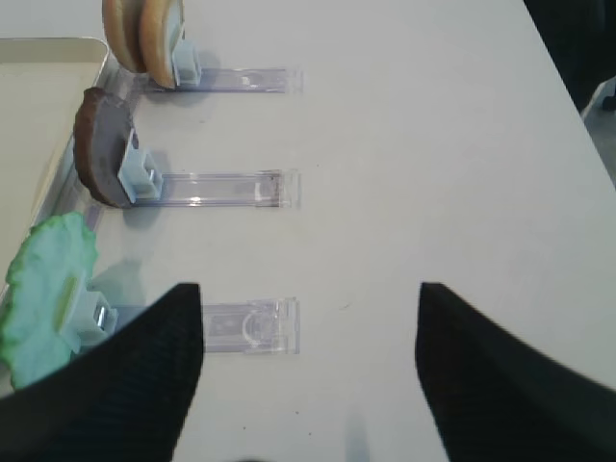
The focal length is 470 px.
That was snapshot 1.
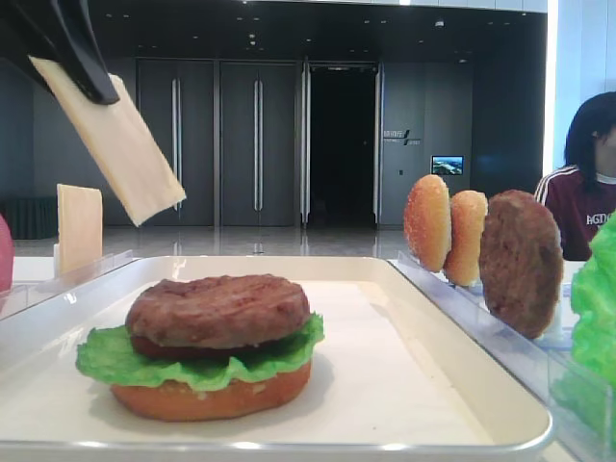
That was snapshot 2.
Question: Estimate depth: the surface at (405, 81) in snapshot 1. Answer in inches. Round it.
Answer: 19 inches.

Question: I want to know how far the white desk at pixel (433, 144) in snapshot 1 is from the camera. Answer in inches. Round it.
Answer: 17 inches.

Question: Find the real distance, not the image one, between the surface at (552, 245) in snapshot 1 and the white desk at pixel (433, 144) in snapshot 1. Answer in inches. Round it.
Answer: 5 inches.

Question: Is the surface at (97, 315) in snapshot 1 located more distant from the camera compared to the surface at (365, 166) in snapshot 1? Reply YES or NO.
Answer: NO.

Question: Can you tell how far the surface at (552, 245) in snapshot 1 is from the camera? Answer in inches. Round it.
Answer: 14 inches.

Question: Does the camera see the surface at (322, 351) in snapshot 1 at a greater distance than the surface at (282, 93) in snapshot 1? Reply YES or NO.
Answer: NO.

